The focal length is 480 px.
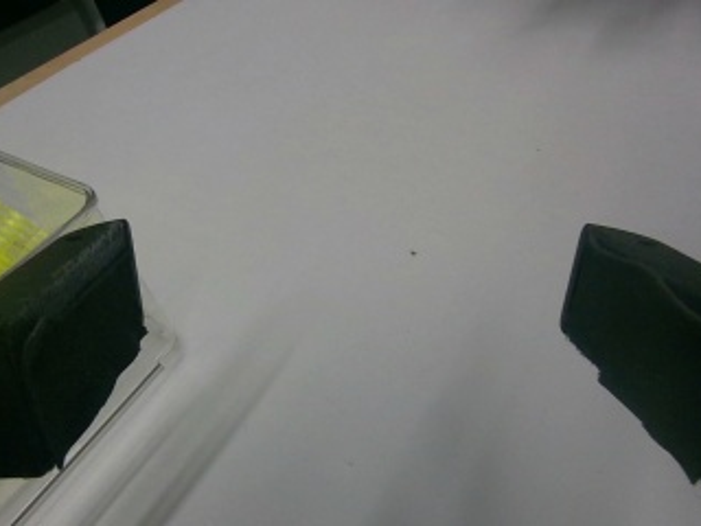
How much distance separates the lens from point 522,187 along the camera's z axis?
235mm

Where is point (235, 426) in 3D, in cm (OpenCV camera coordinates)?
(-4.1, 5.8, 16.7)

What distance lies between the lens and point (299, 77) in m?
0.344

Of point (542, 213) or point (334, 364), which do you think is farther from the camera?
point (542, 213)

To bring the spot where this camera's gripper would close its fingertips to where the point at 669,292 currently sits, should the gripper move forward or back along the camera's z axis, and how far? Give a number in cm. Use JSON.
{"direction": "back", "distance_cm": 4.0}

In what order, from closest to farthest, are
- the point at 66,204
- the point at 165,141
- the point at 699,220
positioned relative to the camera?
the point at 66,204
the point at 699,220
the point at 165,141

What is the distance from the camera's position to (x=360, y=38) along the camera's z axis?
378 millimetres

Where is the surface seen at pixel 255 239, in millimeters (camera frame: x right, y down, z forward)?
(-47, -11, 232)

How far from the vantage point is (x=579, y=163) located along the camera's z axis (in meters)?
0.243

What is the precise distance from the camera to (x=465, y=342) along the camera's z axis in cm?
18.0

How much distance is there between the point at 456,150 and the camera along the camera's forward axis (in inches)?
10.34

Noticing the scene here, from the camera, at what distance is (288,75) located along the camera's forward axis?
13.71 inches

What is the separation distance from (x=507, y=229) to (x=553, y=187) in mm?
37

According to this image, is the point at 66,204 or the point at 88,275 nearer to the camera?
the point at 88,275

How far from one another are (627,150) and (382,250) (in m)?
0.137

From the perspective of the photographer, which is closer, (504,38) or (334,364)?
(334,364)

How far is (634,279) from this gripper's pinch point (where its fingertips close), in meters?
0.055

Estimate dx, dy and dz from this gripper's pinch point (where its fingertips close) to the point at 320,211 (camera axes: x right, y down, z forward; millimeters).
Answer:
(-17, -28, 129)

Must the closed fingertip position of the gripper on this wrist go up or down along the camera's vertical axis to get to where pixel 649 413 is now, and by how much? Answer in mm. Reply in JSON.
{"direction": "down", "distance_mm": 22}

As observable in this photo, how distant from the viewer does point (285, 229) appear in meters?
0.235

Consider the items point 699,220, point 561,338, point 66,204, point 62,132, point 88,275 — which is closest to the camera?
point 88,275

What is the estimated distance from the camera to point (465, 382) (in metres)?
0.169

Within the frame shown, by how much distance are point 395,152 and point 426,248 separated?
77 mm

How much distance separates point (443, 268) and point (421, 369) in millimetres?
50

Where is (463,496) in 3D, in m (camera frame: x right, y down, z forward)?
(0.034, 0.070, 0.144)

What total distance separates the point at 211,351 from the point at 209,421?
0.031m

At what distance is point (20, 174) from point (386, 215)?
0.500ft
